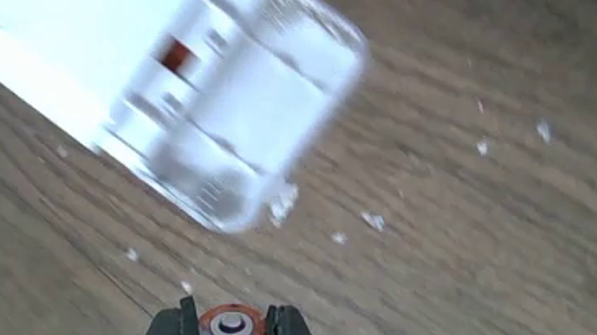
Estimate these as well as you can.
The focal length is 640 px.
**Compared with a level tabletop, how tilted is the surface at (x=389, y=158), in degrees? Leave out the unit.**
0

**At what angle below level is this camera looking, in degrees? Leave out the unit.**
71

